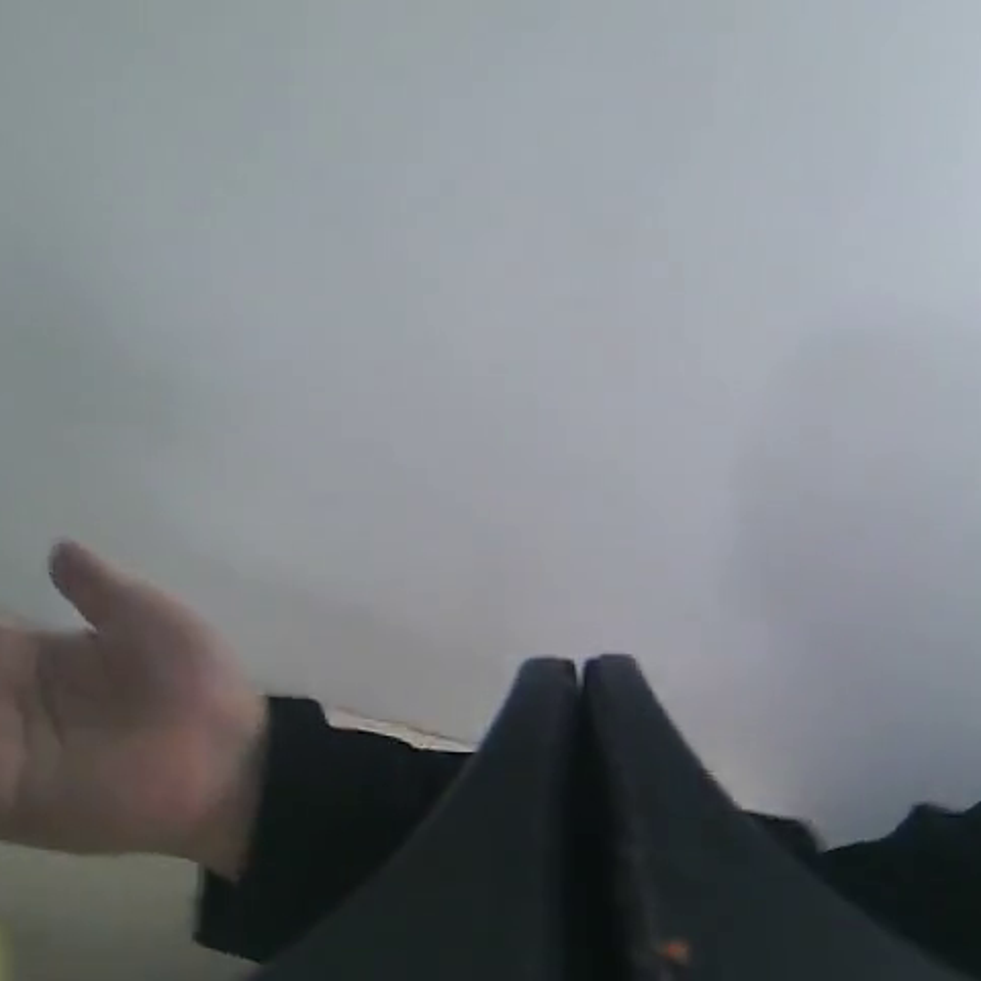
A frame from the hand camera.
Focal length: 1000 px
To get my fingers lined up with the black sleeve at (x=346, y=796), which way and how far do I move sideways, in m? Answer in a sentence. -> Lining my fingers up with the black sleeve at (x=346, y=796) takes a sideways move of 0.082m to the left.
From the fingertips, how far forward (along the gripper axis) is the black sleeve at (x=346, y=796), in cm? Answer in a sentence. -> Counting only the direction the gripper points, the black sleeve at (x=346, y=796) is ahead of the jaw tips by 21.2cm.
